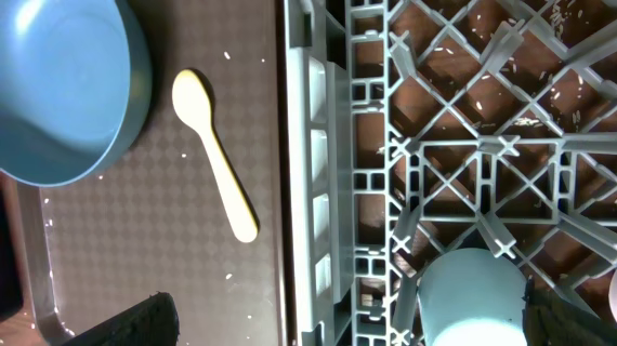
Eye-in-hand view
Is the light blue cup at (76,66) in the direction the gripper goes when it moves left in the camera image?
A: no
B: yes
B

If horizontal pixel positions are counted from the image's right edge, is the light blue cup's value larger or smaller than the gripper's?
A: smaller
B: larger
B

